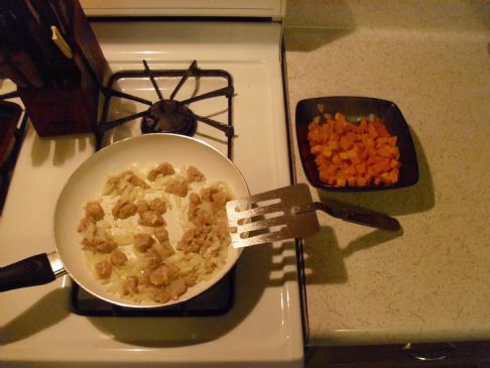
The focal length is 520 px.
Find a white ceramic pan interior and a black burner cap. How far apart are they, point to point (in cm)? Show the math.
White ceramic pan interior: at (117, 164), depth ~ 80.4 cm
Black burner cap: at (169, 119), depth ~ 82.7 cm
Offset in the image plane ~ 10.7 cm
Depth offset = 82.7 - 80.4 = 2.3 cm
Total distance = sqrt(offset in the image plane**2 + depth offset**2) = sqrt(10.7**2 + 2.3**2) = 10.9 cm
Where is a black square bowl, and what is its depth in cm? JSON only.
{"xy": [355, 115], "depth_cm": 85.7}
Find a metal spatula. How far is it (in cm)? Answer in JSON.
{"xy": [290, 216], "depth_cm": 68.9}
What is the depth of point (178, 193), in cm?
77.5
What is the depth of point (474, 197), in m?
0.809
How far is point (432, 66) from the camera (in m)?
0.951
